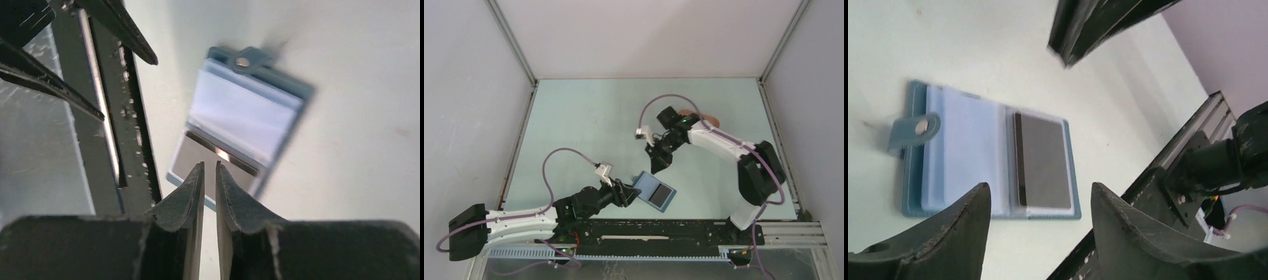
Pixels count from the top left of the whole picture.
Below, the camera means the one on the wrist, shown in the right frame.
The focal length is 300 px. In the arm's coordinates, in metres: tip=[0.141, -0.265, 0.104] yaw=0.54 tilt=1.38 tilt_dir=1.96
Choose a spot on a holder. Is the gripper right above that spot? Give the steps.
Holder: pixel (954, 153)
Spot straight below the gripper: (960, 224)
Gap right in the picture ≈ -0.015 m
Gap up in the picture ≈ 0.050 m
Picture right, in the arm's axes = (cos(yaw), sin(yaw)) = (cos(0.54), sin(0.54)) = (0.858, 0.514)
Picture up, in the arm's axes = (-sin(yaw), cos(yaw)) = (-0.514, 0.858)
Move = gap right * picture right + gap up * picture up = -0.015 * (0.858, 0.514) + 0.050 * (-0.514, 0.858) = (-0.039, 0.035) m
New position = tip + move = (0.141, -0.265) + (-0.039, 0.035) = (0.102, -0.230) m
Length of the move = sqrt((-0.039)^2 + 0.035^2) = 0.052 m
Lined up (within 0.02 m)? 0.052 >= 0.02, so no
